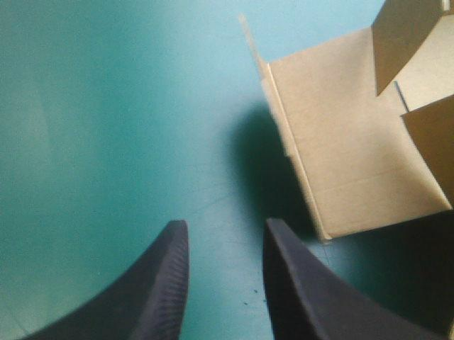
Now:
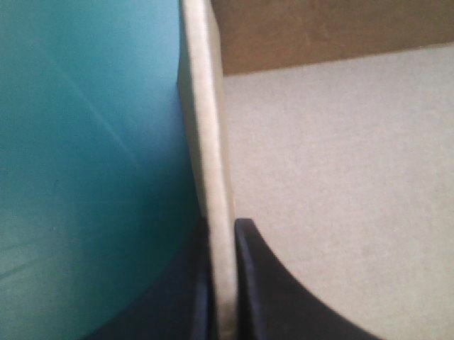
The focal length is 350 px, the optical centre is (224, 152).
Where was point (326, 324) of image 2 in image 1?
on the gripper
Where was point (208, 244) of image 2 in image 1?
on the gripper
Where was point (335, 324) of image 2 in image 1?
on the gripper
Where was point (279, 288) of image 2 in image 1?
on the gripper
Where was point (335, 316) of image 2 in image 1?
on the gripper
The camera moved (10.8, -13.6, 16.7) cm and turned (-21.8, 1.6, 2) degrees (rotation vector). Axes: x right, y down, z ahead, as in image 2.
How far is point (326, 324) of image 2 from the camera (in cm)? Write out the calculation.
Same point in image 1: it moves with the camera, so can't triangulate
Depth ≈ 6.2 cm
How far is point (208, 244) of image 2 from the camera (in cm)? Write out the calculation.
Same point in image 1: it moves with the camera, so can't triangulate
Depth ≈ 9.6 cm
